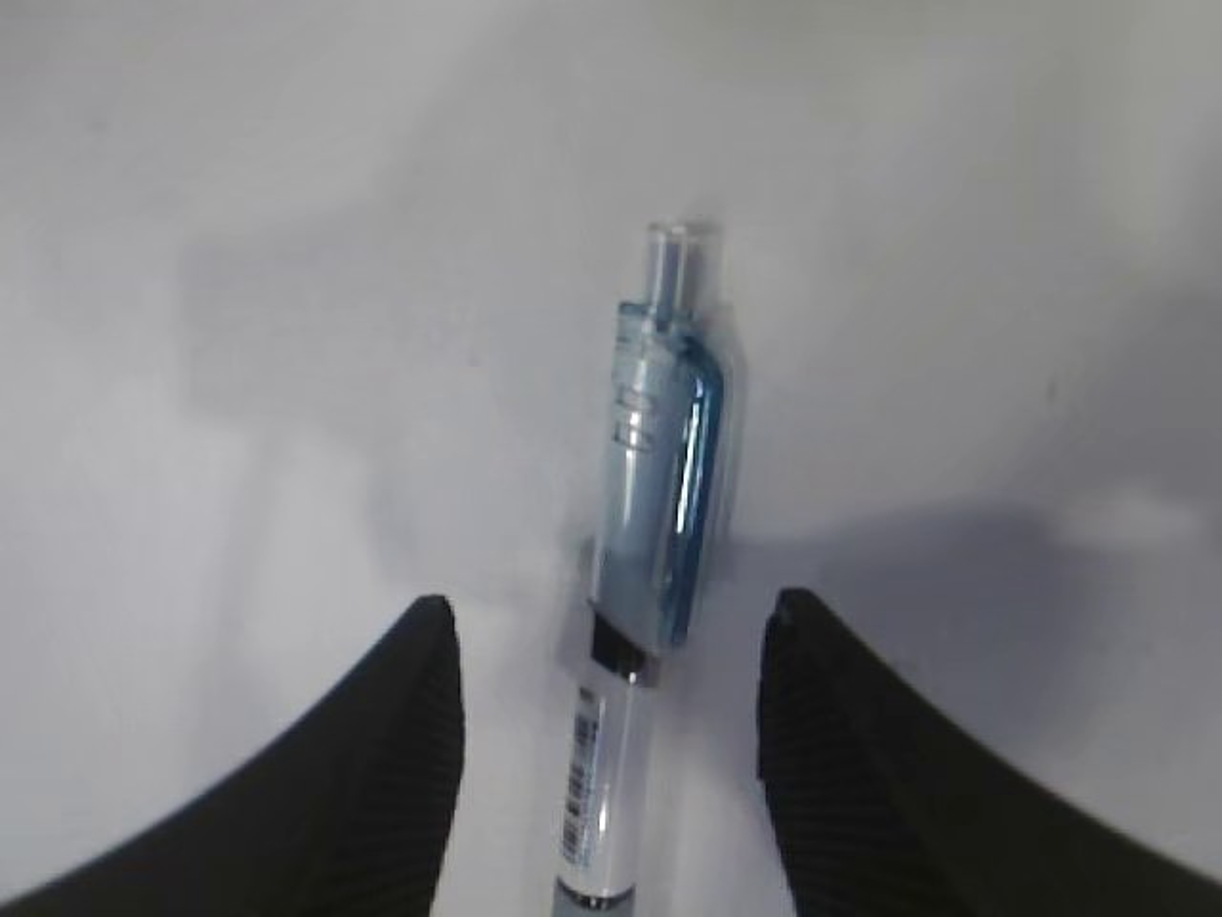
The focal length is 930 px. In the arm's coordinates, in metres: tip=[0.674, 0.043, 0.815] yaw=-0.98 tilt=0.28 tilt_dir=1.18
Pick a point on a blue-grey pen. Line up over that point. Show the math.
Blue-grey pen: at (669, 390)
Spot straight below the gripper: (614, 592)
Error right in the picture ≈ 0.007 m
Error up in the picture ≈ 0.028 m
Picture right, in the arm's axes = (cos(yaw), sin(yaw)) = (cos(-0.98), sin(-0.98)) = (0.557, -0.830)
Picture up, in the arm's axes = (-sin(yaw), cos(yaw)) = (0.830, 0.557)
Move = error right * picture right + error up * picture up = 0.007 * (0.557, -0.830) + 0.028 * (0.830, 0.557) = (0.027, 0.010) m
New position = tip + move = (0.674, 0.043) + (0.027, 0.010) = (0.701, 0.053) m
Length of the move = sqrt(0.027^2 + 0.010^2) = 0.029 m
Lined up to begin with (within 0.02 m)? 0.029 >= 0.02, so no
